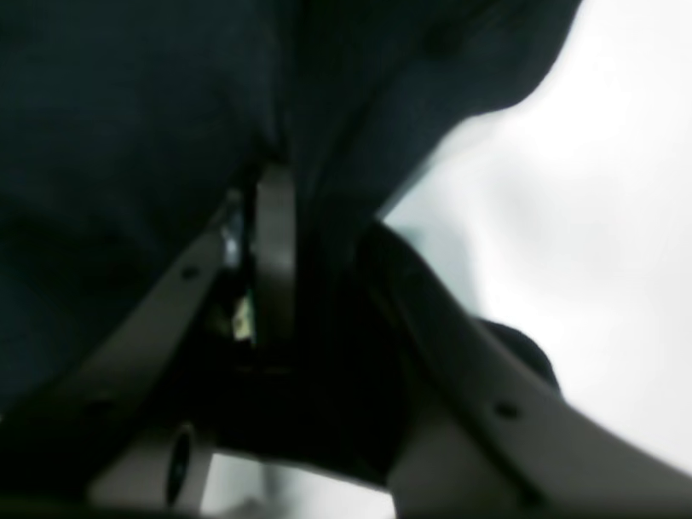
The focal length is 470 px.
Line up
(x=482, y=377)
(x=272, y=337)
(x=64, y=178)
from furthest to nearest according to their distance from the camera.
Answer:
(x=64, y=178) → (x=272, y=337) → (x=482, y=377)

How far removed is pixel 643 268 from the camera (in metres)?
0.17

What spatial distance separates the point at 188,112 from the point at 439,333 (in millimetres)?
105

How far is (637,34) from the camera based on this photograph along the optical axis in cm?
15.2

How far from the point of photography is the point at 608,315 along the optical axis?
18.0cm

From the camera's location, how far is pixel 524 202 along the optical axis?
16.6 centimetres

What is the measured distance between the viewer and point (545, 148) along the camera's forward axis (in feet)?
0.53

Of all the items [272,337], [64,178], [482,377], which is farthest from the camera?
[64,178]

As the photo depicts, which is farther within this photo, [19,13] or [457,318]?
[19,13]

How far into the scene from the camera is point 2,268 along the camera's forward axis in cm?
14.8

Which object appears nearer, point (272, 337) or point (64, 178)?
point (272, 337)

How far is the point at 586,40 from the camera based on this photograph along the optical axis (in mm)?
152

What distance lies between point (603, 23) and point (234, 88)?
11.6cm

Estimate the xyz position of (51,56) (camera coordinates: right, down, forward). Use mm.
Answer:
(-90, -62, 132)

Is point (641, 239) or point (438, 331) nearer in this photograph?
point (438, 331)

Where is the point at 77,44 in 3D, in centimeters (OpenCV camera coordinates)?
(-8.1, -6.5, 13.1)

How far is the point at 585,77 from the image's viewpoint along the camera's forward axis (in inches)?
6.11

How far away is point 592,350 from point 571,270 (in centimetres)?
3.3

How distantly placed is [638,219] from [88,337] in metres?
0.20

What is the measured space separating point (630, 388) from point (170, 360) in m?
0.18

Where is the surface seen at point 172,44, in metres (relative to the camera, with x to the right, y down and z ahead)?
(-0.052, -0.064, 0.132)

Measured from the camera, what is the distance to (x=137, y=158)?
0.14 meters

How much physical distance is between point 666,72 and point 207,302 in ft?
0.53
